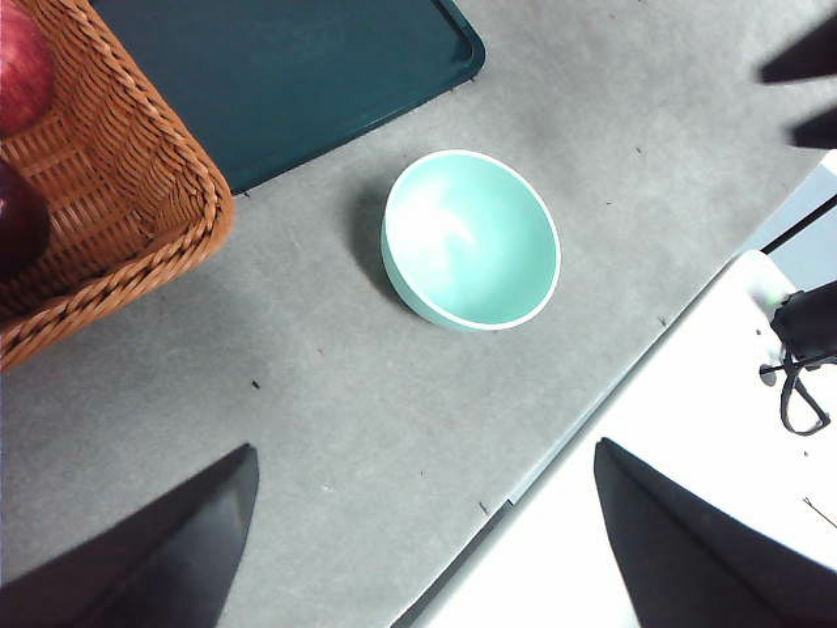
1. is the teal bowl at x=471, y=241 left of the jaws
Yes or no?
No
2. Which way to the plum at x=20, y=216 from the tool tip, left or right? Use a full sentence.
To center on the plum at x=20, y=216, the arm must translate left.
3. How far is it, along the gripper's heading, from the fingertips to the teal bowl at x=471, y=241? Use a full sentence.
Depth-wise, along the approach, the teal bowl at x=471, y=241 lies in front of the fingers by 31.7 centimetres.
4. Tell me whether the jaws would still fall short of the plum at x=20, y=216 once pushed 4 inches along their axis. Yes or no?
Yes
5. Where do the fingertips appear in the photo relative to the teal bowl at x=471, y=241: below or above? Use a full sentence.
The fingertips appear below the teal bowl at x=471, y=241 in the photo.
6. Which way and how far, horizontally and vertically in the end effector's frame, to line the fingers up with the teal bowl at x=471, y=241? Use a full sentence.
To center the teal bowl at x=471, y=241 on the tool axis, the gripper moves 3.0 centimetres right and 3.0 centimetres down.
